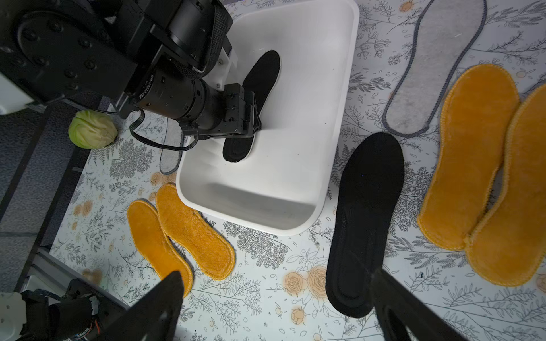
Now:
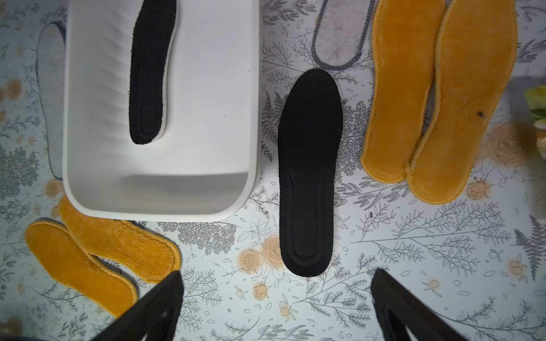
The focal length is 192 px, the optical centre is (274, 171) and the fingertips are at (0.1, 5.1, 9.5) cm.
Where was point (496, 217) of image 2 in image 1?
out of view
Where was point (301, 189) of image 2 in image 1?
[354, 231]
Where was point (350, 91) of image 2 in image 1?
[413, 156]
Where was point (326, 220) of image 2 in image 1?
[374, 267]
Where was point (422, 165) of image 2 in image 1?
[483, 239]
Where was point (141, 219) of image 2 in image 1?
[215, 217]
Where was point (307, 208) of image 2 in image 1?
[357, 250]
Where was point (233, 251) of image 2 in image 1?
[280, 270]
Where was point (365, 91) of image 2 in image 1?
[429, 159]
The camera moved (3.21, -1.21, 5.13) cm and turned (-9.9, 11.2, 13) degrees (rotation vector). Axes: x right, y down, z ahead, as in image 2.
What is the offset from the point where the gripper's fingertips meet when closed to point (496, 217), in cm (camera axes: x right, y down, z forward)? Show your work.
Same point in image 1: out of view, so can't triangulate
Depth by eye: about 19.9 cm
Right of the camera: about 23.2 cm
Down from the camera: about 4.4 cm
From the fingertips = (right, down, depth) - fingertips = (23.2, 4.4, 19.9) - (0.1, 5.1, 9.5) = (23.1, -0.7, 10.4) cm
Between the fingers? no
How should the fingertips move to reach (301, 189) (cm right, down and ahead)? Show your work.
Same point in image 1: (354, 231)
Lens distortion: small
Corrected for the turn = (354, 231) rotated by (9.9, -11.2, -13) degrees = (318, 180)
Shift in x = 318 - 301 = 17 px
Pixels from centre = 318 - 274 = 44 px
Depth = (focal length * move right - pixels from centre * move ahead) / shift = (192 * 3.21 - 44 * 5.13) / 17 = (616.32 - 225.72) / 17 = 390.6 / 17 = 23.0 cm
Right of the camera: about 3.2 cm
Down from the camera: about 1.9 cm
From the fingertips = (right, down, depth) - fingertips = (3.2, 1.9, 23.0) - (0.1, 5.1, 9.5) = (3.1, -3.2, 13.5) cm
Between the fingers? no
